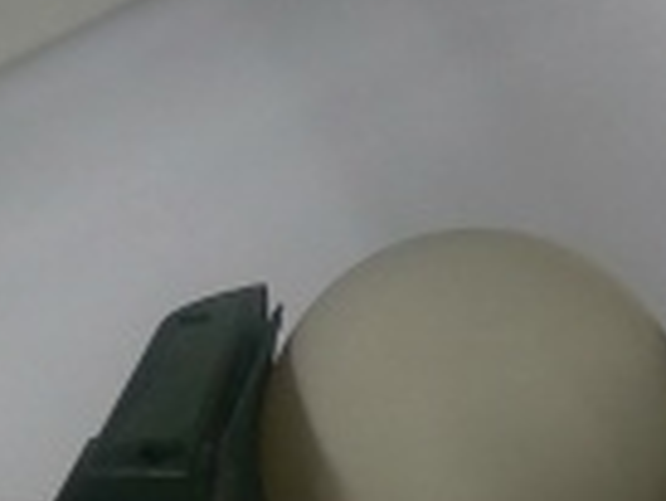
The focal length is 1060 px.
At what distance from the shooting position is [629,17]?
30.7 cm

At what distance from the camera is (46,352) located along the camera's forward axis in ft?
0.92

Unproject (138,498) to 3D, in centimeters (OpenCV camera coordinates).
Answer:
(-1.4, 1.8, 7.6)

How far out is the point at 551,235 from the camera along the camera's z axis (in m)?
0.29

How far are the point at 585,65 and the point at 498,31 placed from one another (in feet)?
0.09

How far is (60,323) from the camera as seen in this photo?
11.12 inches

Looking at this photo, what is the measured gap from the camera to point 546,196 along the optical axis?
0.30 meters

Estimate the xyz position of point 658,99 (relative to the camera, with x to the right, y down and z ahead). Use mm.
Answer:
(93, -43, 303)

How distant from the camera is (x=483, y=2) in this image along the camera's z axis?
0.999 feet

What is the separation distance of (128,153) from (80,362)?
0.191 ft

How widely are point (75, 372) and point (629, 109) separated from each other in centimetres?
17.0

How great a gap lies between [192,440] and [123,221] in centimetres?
21.4

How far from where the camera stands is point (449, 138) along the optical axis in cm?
29.7

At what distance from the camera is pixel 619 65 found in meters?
0.30

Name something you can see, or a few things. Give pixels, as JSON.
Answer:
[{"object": "cream ball", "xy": [473, 445]}]
